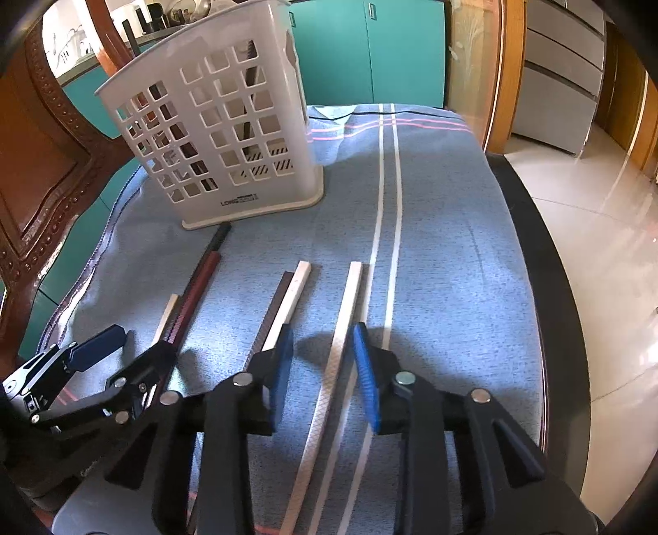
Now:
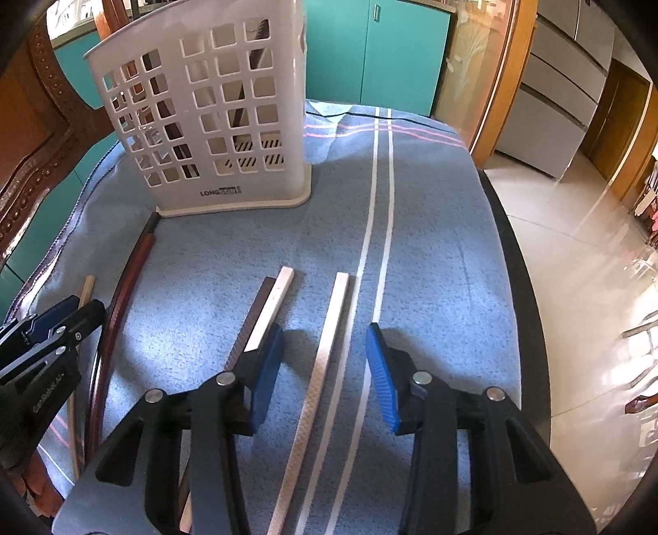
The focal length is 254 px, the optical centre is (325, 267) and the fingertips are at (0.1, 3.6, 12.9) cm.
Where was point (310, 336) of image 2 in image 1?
[328, 323]
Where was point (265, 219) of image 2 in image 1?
[282, 221]
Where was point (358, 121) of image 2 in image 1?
[364, 119]
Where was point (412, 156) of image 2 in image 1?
[417, 146]
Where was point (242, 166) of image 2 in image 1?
[256, 174]
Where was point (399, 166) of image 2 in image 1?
[405, 157]
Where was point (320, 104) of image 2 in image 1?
[327, 109]
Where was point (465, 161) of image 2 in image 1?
[471, 145]
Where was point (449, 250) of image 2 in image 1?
[458, 230]
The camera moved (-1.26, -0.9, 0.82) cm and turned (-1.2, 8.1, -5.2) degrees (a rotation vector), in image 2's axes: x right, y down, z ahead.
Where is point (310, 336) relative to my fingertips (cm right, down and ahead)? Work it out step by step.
Match in image 1: (328, 323)
Lens distortion: small
Without the rotation = (328, 323) rotated by (1.2, -8.1, 5.2) degrees = (287, 316)
Shift in x = 287 - 310 = -23 px
Pixels from centre = 287 - 325 = -38 px
Depth = (focal length * move right - pixels from centre * move ahead) / shift = (254 * (-1.26) - (-38) * 0.82) / (-23) = (-320.04 - (-31.16)) / (-23) = -288.88 / (-23) = 12.6 cm
Right of the camera = (x - centre x) * depth / focal length = (310 - 325) * 12.6 / 254 = -0.7 cm
Down from the camera = (y - centre y) * depth / focal length = (336 - 267) * 12.6 / 254 = 3.4 cm
From the fingertips = (right, down, depth) - fingertips = (-0.7, 3.4, 12.6) - (0.1, 3.6, 12.9) = (-0.8, -0.2, -0.3) cm
Would closing now pinch that exact spot? yes
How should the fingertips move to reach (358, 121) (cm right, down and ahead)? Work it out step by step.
Match in image 1: (364, 119)
Lens distortion: too large to triangulate
Depth ≈ 23.3 cm
Right of the camera ≈ 3.5 cm
Down from the camera ≈ -15.3 cm
From the fingertips = (right, down, depth) - fingertips = (3.5, -15.3, 23.3) - (0.1, 3.6, 12.9) = (3.4, -18.9, 10.4) cm
Would closing now pinch that exact spot? no
